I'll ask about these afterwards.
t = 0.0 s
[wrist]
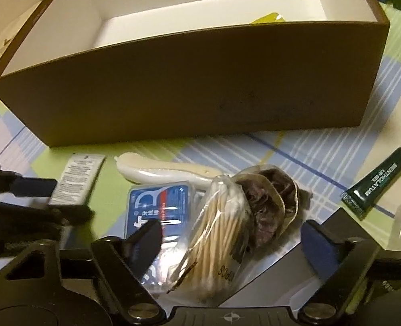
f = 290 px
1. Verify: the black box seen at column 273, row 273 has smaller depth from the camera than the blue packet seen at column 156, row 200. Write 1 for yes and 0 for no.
1
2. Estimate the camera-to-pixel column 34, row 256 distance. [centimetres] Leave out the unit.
7.9
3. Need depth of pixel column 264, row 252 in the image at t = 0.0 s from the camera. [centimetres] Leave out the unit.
21.4
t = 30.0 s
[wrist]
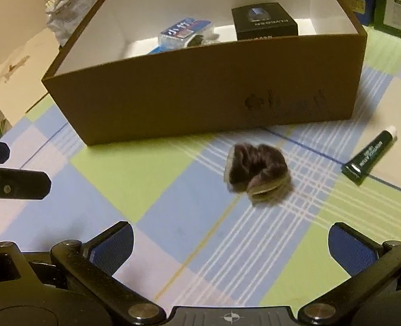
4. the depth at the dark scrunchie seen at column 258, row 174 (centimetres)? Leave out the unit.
27.1
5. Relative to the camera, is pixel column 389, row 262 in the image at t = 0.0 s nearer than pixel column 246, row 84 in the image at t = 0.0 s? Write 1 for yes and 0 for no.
1
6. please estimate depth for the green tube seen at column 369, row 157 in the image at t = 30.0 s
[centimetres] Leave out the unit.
26.9
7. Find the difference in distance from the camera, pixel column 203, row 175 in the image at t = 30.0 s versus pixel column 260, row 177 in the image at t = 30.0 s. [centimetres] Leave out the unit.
5.0
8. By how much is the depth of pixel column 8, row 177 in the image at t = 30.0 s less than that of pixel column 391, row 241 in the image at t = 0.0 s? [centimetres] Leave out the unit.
2.7
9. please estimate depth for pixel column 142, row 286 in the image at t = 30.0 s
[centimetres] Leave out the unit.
25.8
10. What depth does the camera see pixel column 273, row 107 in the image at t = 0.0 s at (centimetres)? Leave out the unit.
23.1
